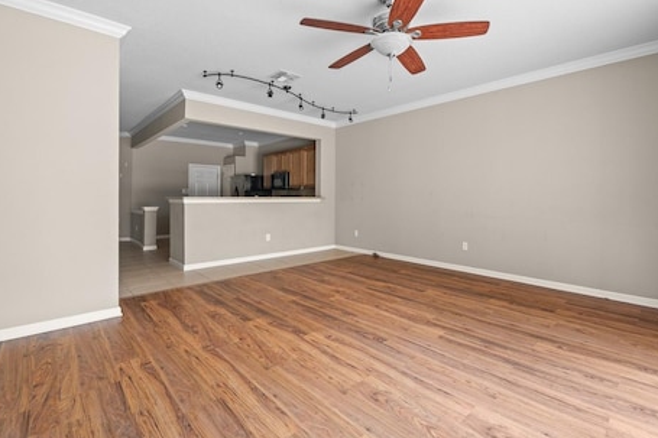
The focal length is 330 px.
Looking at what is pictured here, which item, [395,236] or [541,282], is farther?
[395,236]

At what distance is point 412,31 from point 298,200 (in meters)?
4.28

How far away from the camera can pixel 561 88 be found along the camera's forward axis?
3.42 metres

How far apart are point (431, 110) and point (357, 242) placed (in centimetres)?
272

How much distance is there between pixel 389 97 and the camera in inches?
188

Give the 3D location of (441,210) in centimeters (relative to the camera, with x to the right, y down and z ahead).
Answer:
(170, -15, 477)

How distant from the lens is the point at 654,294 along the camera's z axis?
2961 mm

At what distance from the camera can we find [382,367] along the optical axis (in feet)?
7.16

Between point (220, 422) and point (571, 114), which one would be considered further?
point (571, 114)

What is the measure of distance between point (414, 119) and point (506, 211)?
2021 mm

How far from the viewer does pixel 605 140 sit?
315cm

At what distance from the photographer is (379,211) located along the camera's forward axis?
575 cm

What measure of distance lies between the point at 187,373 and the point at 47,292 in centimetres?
157

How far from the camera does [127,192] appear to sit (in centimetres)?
808

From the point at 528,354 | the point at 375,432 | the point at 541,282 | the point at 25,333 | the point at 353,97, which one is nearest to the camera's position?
the point at 375,432

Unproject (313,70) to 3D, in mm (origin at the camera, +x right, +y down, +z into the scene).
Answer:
(-155, -1752, 3790)

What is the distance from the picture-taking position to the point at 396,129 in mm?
5330

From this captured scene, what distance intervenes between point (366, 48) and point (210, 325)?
258cm

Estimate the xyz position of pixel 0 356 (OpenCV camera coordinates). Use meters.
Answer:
(-2.15, 0.89, 2.57)

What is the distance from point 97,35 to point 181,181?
19.2ft

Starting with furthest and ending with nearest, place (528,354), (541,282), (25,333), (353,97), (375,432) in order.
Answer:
1. (353,97)
2. (541,282)
3. (25,333)
4. (528,354)
5. (375,432)

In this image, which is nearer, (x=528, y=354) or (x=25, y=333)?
(x=528, y=354)

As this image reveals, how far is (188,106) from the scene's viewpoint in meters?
4.72
